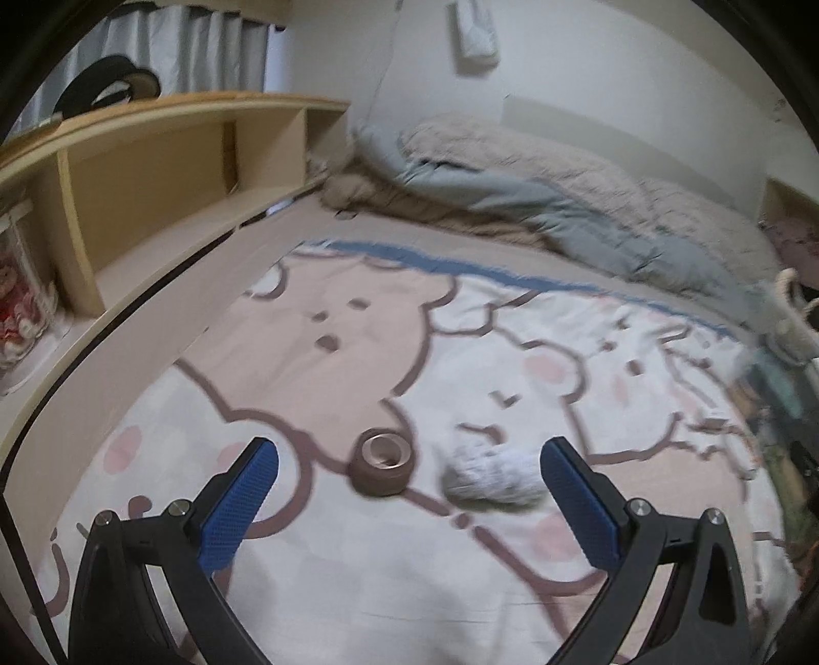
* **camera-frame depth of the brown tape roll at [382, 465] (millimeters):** 199
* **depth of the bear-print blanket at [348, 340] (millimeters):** 325
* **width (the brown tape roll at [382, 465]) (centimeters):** 4.1
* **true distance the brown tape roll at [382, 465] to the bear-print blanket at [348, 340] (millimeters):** 159
